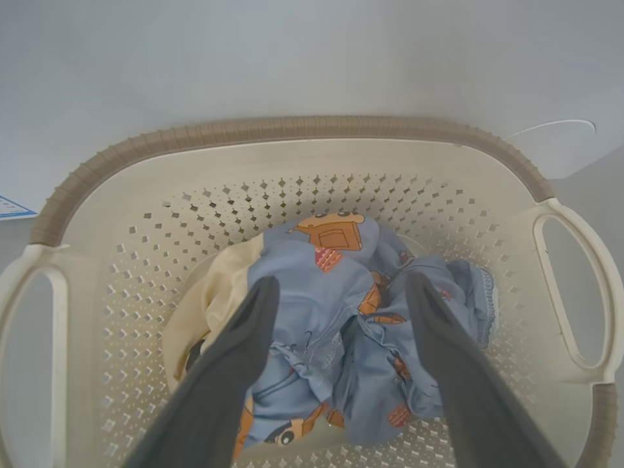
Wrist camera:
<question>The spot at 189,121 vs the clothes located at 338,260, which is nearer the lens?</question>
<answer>the spot at 189,121</answer>
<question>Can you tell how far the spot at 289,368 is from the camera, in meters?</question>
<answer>0.190 meters</answer>
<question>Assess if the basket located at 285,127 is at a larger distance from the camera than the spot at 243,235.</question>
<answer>nope</answer>
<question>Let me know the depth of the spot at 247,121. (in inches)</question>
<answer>7.1 inches</answer>
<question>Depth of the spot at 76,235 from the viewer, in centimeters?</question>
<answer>17.3 centimeters</answer>
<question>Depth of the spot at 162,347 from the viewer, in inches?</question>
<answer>9.1 inches</answer>
